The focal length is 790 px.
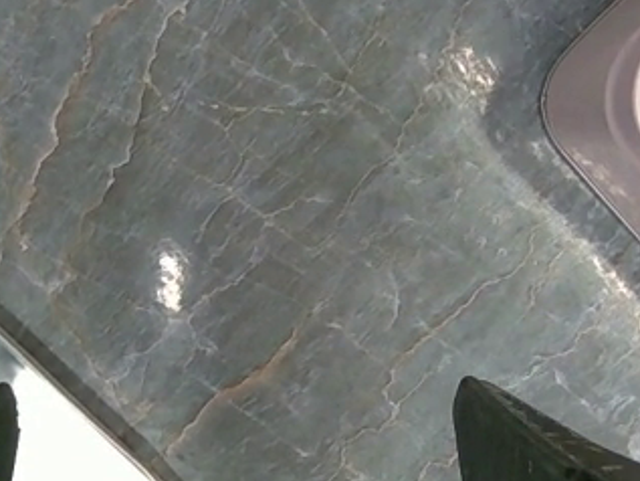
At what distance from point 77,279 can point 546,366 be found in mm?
151

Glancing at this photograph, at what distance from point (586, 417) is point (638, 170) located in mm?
92

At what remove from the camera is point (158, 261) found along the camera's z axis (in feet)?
0.798

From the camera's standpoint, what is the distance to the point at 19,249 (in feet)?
0.783

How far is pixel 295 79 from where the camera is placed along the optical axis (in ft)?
0.788

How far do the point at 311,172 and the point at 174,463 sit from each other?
0.104 metres

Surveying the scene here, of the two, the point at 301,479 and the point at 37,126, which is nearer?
the point at 37,126

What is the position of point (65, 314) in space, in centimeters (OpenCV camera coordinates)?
(-8.0, 2.3, 24.3)

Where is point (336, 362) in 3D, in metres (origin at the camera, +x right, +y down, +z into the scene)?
(0.005, 0.039, 0.252)

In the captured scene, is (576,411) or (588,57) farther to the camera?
(576,411)

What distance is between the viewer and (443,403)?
25.7 centimetres

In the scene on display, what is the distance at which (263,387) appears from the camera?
25.1 centimetres

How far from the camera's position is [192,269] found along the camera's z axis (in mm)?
245

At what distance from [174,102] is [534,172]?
0.111m

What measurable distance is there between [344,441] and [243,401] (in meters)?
0.036

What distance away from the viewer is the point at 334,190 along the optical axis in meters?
0.246

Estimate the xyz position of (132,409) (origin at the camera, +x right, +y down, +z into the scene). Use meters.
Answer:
(-0.061, 0.054, 0.248)

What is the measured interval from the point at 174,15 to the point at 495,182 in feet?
0.357

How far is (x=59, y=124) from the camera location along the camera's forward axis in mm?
235

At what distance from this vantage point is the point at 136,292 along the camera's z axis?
244mm
